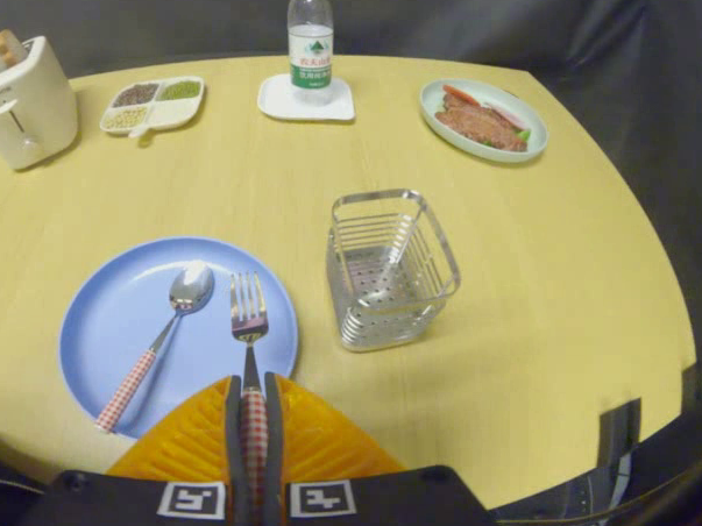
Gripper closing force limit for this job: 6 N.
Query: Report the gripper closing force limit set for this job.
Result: 6 N
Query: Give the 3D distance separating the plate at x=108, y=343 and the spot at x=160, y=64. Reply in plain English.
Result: Straight line: 639 mm.
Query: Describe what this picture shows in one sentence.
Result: A gripper with orange fingers holds a fork over a blue plate with a spoon on it, on a light wooden table that also has a metal basket, a bottle, a divided dish and a plate of food.
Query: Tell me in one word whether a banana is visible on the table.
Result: No
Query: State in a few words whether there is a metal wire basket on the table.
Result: Yes, there is one.
